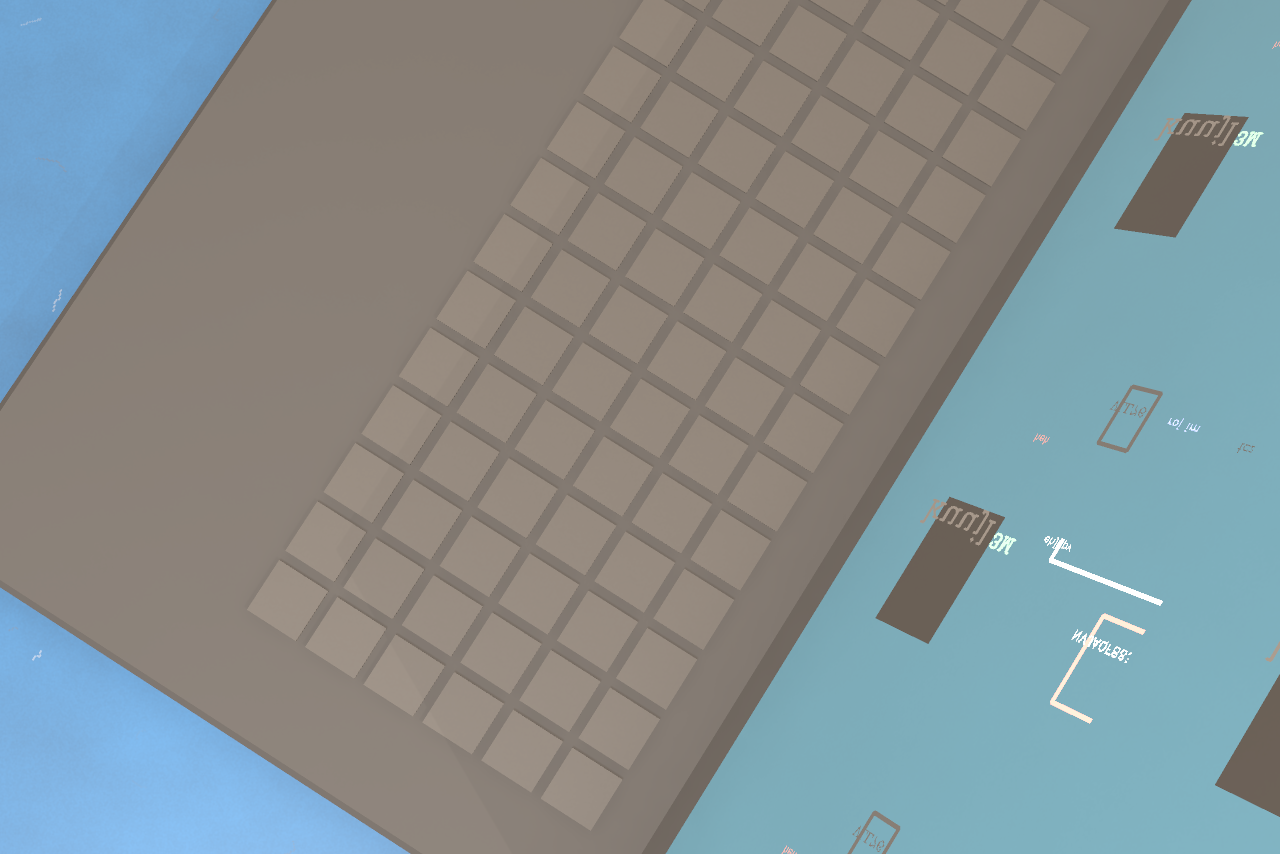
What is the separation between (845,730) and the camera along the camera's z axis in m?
0.469

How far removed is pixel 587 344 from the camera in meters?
0.520

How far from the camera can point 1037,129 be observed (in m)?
0.527

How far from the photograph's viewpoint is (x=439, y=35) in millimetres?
531

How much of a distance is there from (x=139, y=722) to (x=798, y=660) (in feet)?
0.602

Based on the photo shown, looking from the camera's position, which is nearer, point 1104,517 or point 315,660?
point 1104,517

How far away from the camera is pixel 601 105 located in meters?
0.528

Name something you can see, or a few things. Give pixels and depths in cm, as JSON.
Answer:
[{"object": "laptop", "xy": [698, 424], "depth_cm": 51.7}]

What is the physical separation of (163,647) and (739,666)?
0.157 metres

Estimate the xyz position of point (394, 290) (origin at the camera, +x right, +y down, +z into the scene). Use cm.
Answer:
(-6.8, -3.8, 52.2)

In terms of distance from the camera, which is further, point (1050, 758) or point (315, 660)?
point (315, 660)

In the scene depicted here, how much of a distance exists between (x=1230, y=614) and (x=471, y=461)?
0.210m

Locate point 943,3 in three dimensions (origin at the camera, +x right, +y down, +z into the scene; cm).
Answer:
(8.6, -12.0, 53.0)

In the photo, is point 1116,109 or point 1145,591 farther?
point 1116,109

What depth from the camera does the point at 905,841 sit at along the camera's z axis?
43.4cm

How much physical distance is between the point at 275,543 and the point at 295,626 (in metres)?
0.023

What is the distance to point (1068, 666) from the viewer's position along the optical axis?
0.425m

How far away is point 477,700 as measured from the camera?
1.667 feet
